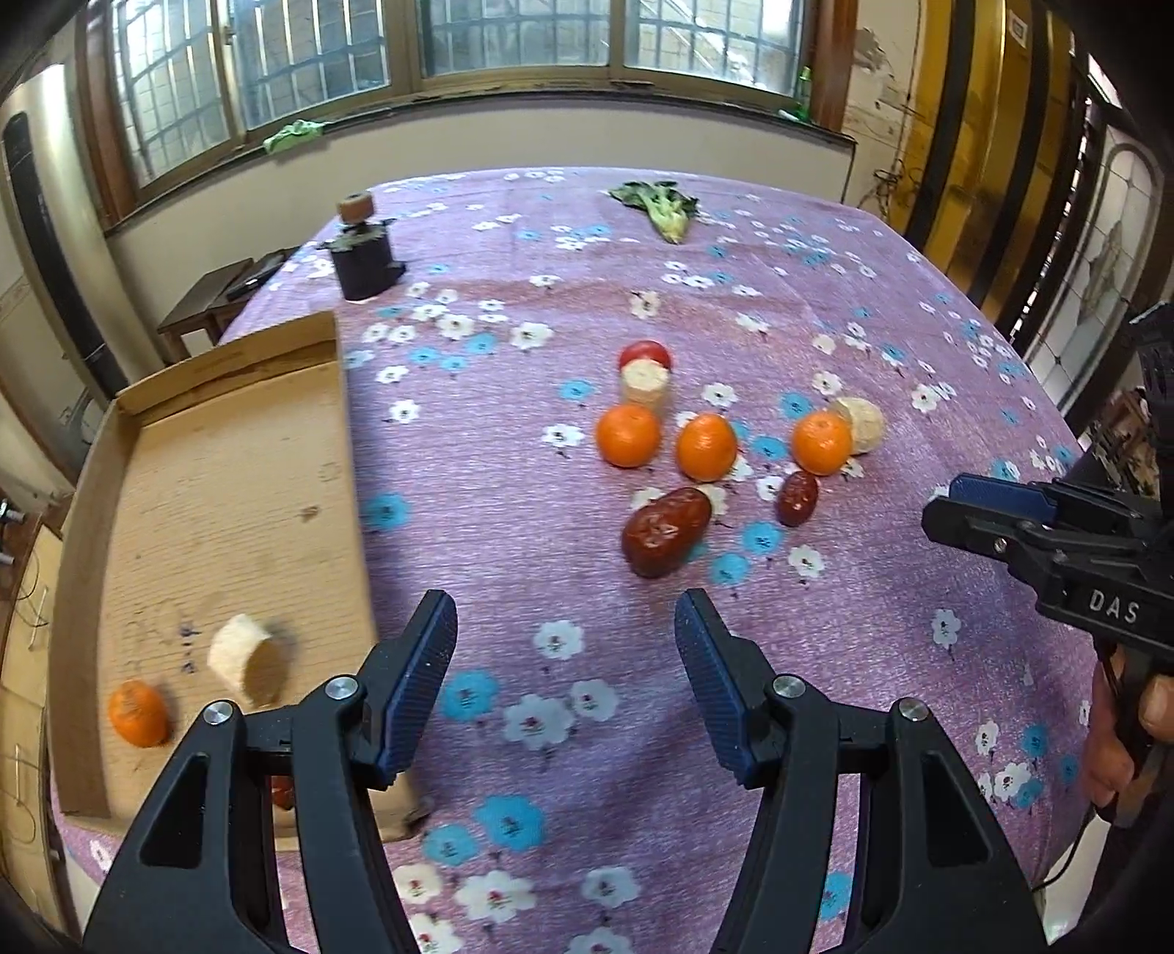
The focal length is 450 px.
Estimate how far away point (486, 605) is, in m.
0.189
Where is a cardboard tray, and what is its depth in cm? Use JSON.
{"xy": [213, 505], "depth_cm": 20.7}
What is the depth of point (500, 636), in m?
0.180
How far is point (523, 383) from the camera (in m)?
0.276
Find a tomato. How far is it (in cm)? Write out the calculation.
Position in the image: (642, 349)
Edges: (619, 355), (669, 355)
Span in the image = 669 - 619 = 50 px
True span ≈ 3.0 cm
Depth = focal length * true span / span in the image = 450 * 3.0 / 50 = 27.0 cm
